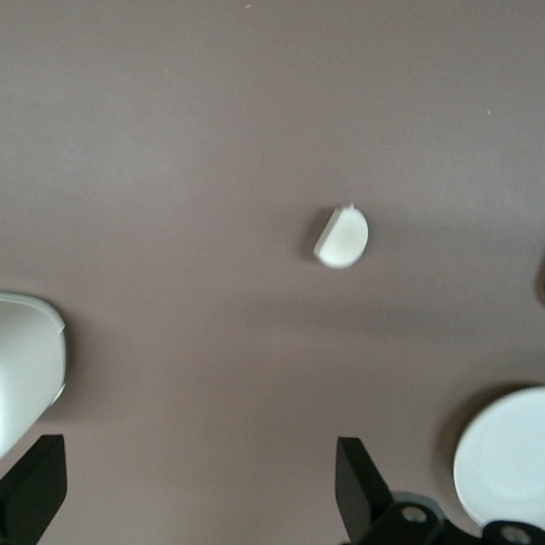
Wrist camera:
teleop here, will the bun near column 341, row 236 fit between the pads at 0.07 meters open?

yes

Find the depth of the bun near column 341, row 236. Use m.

It's 0.479 meters away.

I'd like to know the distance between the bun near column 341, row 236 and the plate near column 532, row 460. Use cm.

~38.5 centimeters

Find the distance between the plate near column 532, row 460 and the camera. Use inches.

About 22.4 inches from the camera.

